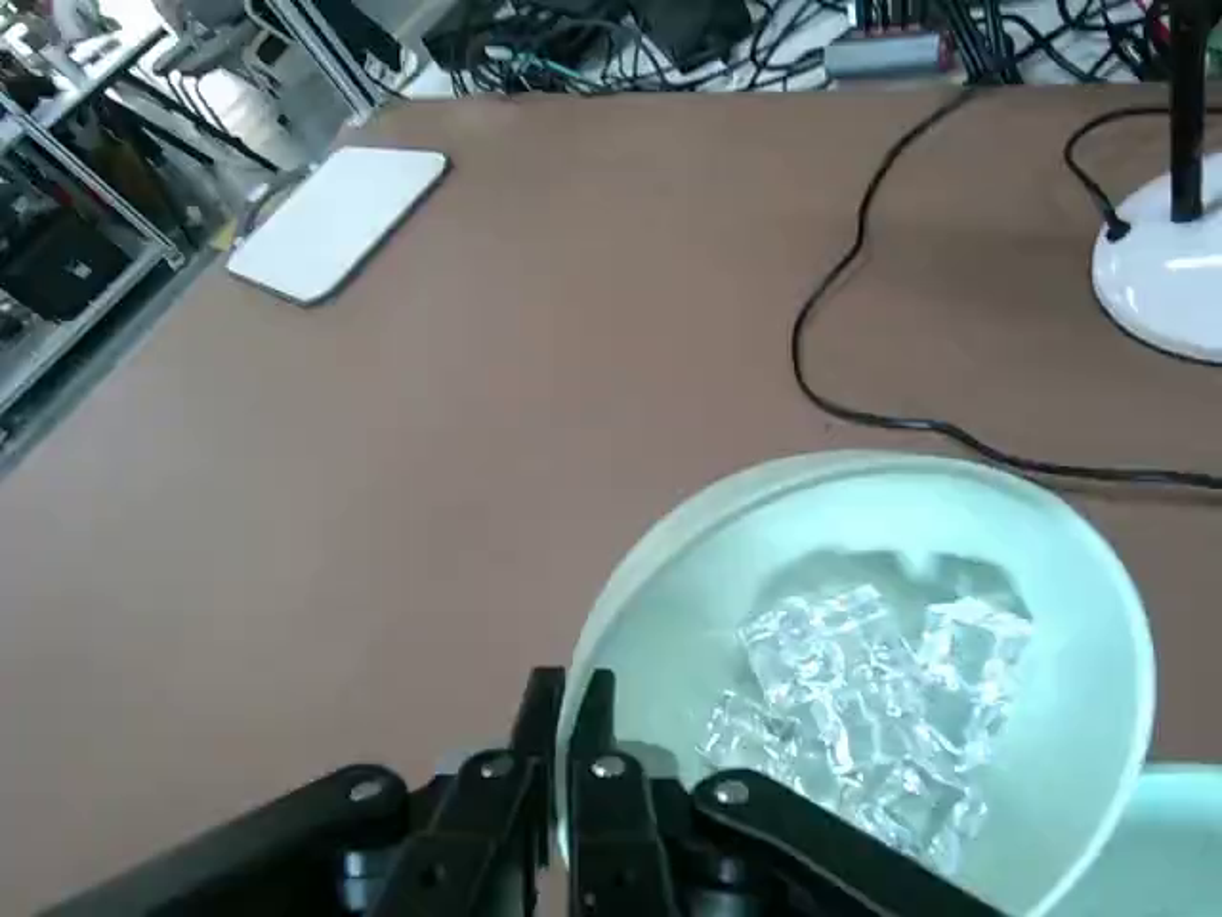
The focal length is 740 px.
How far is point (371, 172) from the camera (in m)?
0.94
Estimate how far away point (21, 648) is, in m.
0.68
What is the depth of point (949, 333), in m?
0.41
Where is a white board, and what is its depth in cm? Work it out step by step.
Position in the image: (340, 211)
Edges: (266, 288), (404, 150)
Size in pixels = √((404 − 266)² + (288 − 150)²) = 195 px
Physical size ≈ 24.3 cm
Depth = focal length × physical size / size in pixels = 740 × 24.3 / 195 = 92.2 cm
